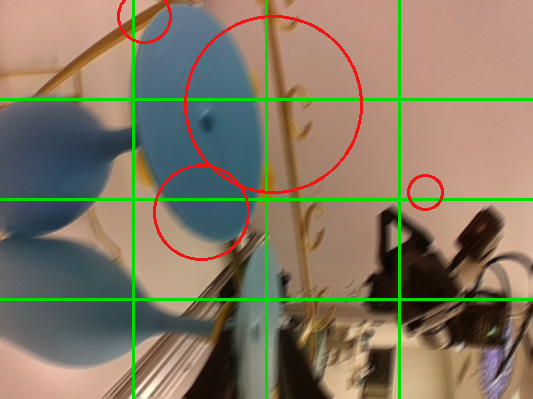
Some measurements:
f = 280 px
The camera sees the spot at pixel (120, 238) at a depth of 42.3 cm.
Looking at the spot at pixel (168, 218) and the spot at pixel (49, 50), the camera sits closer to the spot at pixel (49, 50).
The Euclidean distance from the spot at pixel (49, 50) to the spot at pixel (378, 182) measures 74.5 cm.
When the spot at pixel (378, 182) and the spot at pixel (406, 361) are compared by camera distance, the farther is the spot at pixel (406, 361).
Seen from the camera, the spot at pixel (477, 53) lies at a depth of 46.6 cm.
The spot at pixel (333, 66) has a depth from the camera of 62.3 cm.
